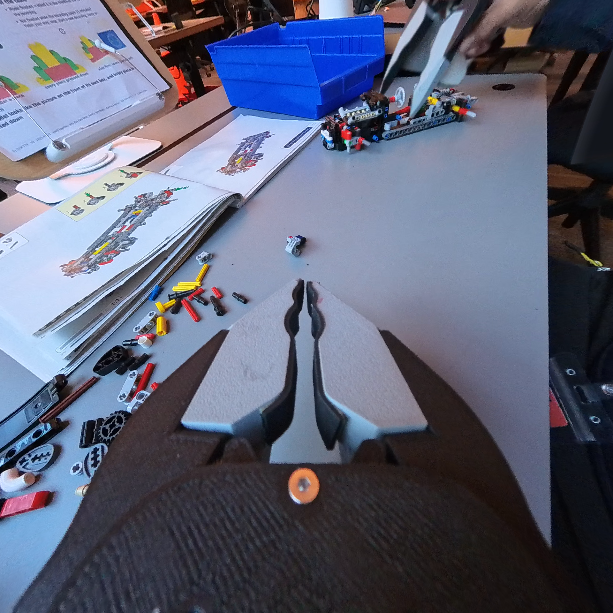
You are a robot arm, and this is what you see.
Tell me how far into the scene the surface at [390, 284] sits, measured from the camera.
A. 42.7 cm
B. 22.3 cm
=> B
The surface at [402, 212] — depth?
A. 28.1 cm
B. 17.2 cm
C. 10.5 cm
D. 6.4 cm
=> A
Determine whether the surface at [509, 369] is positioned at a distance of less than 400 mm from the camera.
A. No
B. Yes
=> B
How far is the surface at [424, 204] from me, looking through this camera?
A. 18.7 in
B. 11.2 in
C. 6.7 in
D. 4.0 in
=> B
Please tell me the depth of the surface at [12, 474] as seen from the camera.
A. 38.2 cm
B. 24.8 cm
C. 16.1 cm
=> C
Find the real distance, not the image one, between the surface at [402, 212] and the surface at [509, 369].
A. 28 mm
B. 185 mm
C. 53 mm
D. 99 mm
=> B
